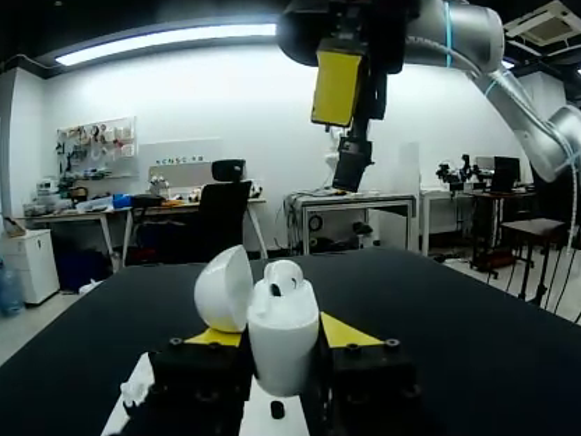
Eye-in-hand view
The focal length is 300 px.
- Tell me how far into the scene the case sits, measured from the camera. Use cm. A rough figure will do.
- 9 cm
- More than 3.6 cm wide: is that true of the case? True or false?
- false
